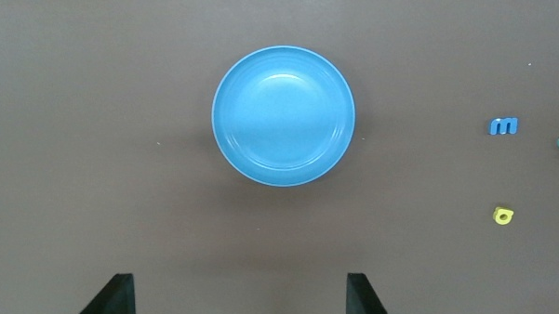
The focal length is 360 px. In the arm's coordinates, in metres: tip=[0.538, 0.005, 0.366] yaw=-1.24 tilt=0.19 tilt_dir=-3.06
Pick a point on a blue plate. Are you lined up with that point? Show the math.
Blue plate: pixel (283, 108)
Going straight down, the gripper lands at: (268, 118)
Gap right in the image ≈ 0.021 m
Gap up in the image ≈ 0.015 m
Image right, in the arm's axes = (cos(yaw), sin(yaw)) = (cos(-1.24), sin(-1.24)) = (0.325, -0.946)
Image up, in the arm's axes = (-sin(yaw), cos(yaw)) = (0.946, 0.325)
Move = gap right × image right + gap up × image up = 0.021 × (0.325, -0.946) + 0.015 × (0.946, 0.325) = (0.021, -0.015) m
Target = tip + move = (0.538, 0.005) + (0.021, -0.015) = (0.559, -0.010) m
Length of the move = √(0.021² + (-0.015)²) = 0.026 m
Lined up (within 0.02 m)? 0.026 ≥ 0.02, so no
